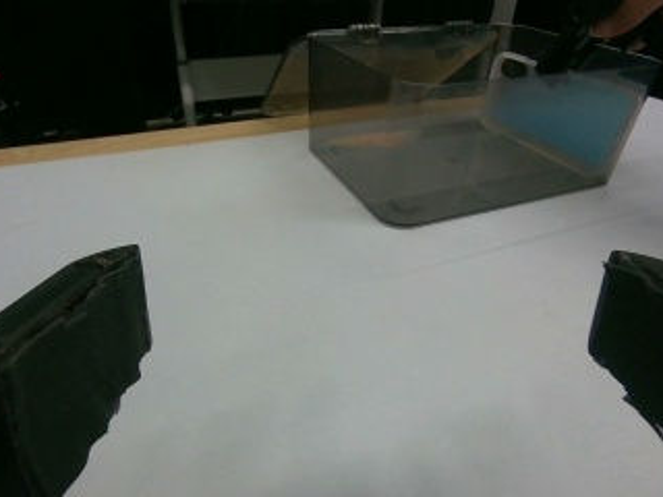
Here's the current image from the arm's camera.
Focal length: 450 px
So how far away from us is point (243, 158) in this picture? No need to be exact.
about 40 centimeters

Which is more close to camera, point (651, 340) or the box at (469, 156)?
point (651, 340)

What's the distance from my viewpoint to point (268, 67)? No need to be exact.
about 174 centimeters

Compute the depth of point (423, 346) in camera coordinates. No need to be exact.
about 23 centimeters

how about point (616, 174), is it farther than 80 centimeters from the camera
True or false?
false

